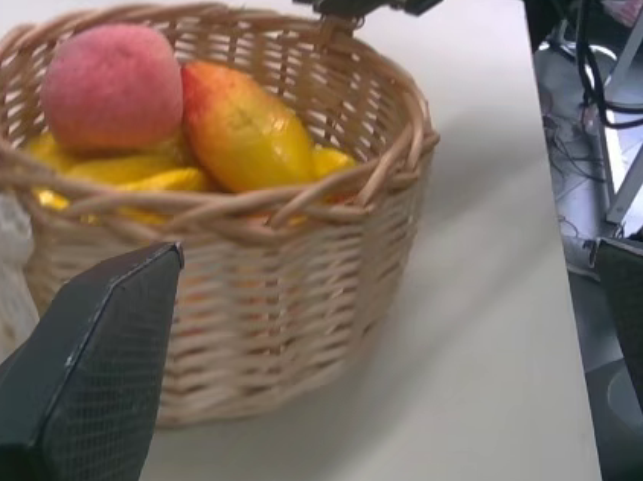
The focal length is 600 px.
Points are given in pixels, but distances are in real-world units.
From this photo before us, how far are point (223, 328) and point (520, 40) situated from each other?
20.04 inches

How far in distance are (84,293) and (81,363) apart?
13 millimetres

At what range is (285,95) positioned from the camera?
339 mm

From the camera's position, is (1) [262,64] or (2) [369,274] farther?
(1) [262,64]

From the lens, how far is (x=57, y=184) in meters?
0.165

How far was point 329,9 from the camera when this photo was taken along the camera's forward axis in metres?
0.293

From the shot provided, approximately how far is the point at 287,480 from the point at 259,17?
22.6 centimetres

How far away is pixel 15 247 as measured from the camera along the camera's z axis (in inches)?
6.74

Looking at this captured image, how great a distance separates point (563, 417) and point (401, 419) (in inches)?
2.80

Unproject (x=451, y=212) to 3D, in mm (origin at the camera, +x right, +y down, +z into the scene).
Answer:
(77, -17, 354)

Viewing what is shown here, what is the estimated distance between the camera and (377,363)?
26.3 cm

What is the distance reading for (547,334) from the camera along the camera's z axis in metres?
0.291

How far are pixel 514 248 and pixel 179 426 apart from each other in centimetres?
20.5

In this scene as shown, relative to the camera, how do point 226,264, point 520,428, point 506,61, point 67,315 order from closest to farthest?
point 67,315, point 226,264, point 520,428, point 506,61

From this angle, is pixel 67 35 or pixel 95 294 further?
pixel 67 35

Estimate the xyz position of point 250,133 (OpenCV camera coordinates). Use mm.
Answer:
(-32, -49, 272)

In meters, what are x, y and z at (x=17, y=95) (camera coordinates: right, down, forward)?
(-0.131, -0.063, 0.255)

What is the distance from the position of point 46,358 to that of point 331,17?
27.3 centimetres

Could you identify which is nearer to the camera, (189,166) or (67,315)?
(67,315)

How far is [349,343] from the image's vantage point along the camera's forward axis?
0.238 metres

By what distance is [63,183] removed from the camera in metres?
0.165

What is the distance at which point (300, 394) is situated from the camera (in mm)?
244

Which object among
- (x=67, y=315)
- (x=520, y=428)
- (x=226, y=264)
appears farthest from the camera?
(x=520, y=428)
